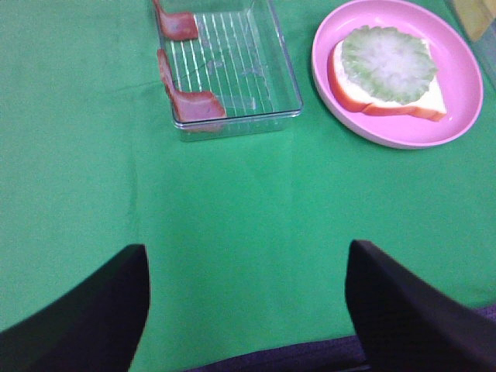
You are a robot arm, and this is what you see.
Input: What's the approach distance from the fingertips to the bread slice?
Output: Approx. 33.4 centimeters
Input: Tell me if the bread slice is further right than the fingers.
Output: Yes
